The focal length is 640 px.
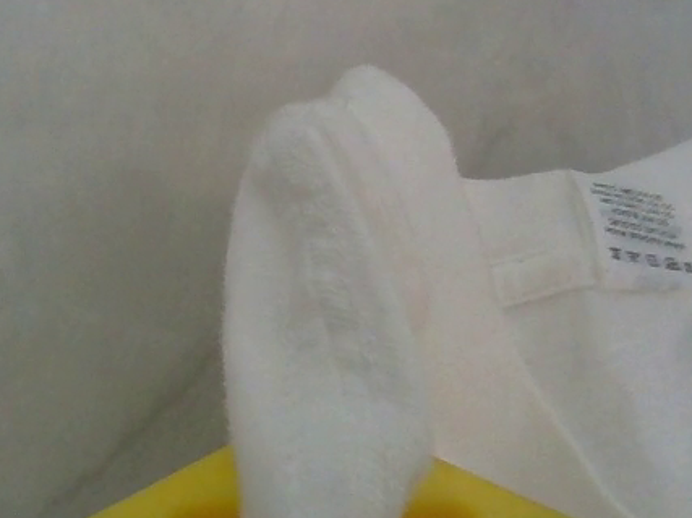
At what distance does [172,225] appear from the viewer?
0.138 m

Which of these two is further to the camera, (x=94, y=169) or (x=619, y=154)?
(x=619, y=154)

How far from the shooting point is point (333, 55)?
168 mm

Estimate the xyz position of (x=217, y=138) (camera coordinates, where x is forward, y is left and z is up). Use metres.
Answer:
(0.145, 0.030, 0.028)

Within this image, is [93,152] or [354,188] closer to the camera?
[354,188]

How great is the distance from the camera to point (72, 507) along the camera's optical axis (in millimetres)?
123

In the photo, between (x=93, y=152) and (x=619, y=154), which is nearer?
(x=93, y=152)

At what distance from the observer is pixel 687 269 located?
151 mm

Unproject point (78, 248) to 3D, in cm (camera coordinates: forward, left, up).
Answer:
(12.5, 5.3, 0.2)

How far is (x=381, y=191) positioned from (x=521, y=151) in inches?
5.63

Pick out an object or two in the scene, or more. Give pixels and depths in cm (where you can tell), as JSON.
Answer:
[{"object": "care label", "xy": [640, 233]}, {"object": "t-shirt", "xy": [333, 324], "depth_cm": 7.6}]

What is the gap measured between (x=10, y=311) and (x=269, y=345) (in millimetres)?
68

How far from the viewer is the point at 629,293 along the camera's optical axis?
0.140 metres

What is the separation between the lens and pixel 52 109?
0.121m

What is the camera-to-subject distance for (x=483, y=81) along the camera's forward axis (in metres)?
0.209

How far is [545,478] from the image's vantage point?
4.84 inches

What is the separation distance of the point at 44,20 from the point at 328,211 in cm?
8.0
